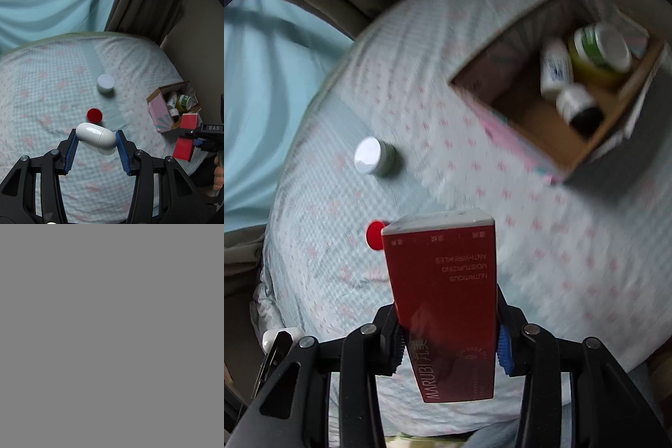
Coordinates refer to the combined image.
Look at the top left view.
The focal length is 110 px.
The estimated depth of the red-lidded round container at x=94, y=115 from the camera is 35 centimetres.
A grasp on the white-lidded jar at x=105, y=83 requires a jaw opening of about 7 centimetres.
